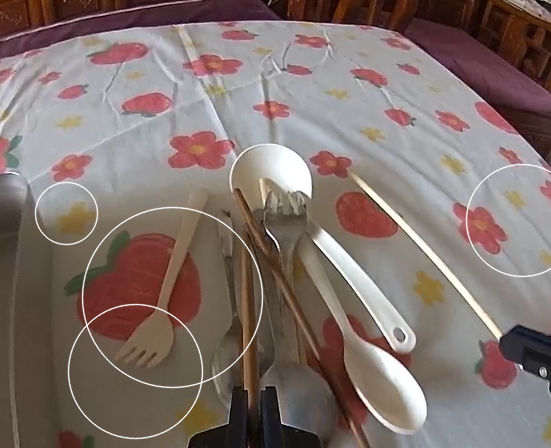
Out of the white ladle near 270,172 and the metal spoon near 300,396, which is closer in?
the metal spoon
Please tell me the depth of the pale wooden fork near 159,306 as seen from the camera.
21.3 cm
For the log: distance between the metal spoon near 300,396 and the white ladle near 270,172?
16.3 cm
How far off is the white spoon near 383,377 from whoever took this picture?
19.7 cm
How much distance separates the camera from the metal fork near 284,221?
24.4 cm
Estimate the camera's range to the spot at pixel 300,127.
36.4 cm
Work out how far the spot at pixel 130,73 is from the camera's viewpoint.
42.3 cm
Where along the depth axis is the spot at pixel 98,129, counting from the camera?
33.5 cm
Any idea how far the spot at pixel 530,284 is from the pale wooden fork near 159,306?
28.1 cm
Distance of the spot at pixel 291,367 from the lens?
18.9 cm
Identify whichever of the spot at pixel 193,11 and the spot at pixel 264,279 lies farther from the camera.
the spot at pixel 193,11
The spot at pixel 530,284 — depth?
27.2 cm
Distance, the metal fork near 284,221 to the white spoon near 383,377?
11.0 cm
